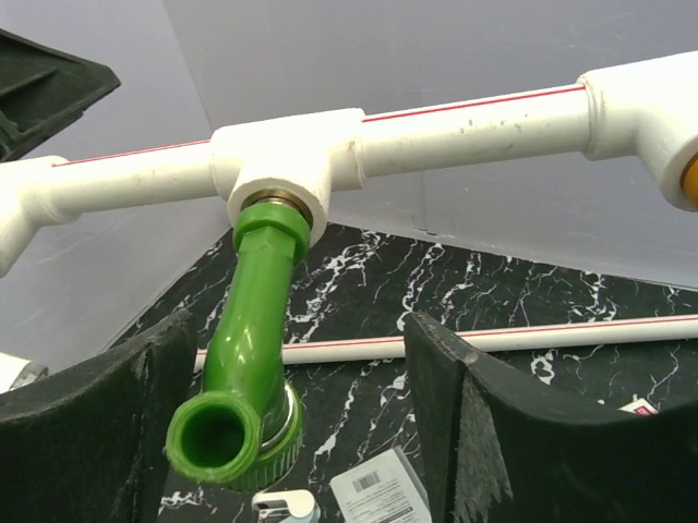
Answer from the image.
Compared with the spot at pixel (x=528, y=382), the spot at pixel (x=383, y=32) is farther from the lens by 49 centimeters.
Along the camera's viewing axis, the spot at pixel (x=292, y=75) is 68 centimeters out.
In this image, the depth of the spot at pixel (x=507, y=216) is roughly 66 centimeters.
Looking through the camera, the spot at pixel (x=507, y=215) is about 66 centimeters away.
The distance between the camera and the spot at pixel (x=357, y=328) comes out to 63 centimeters.
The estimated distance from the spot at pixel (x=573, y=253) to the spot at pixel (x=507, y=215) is 10 centimeters.
